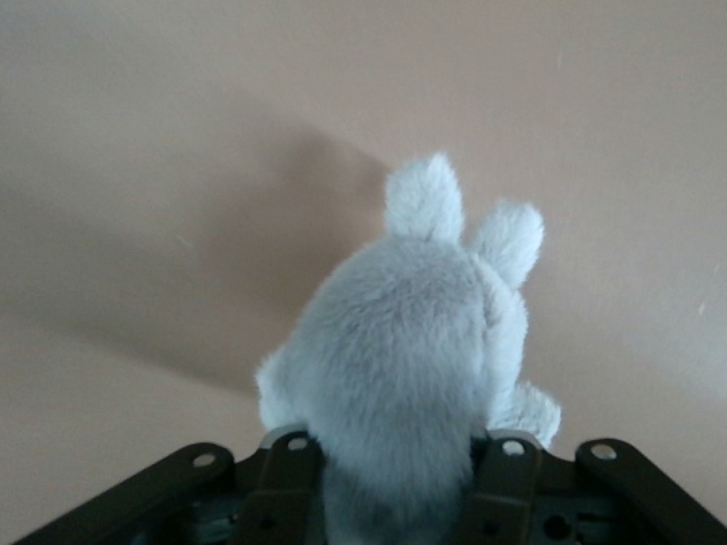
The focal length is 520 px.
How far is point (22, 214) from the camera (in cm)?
18.3
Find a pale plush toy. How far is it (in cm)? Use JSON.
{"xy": [397, 364], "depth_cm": 11.2}
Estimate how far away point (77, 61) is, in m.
0.18
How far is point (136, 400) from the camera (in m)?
0.20
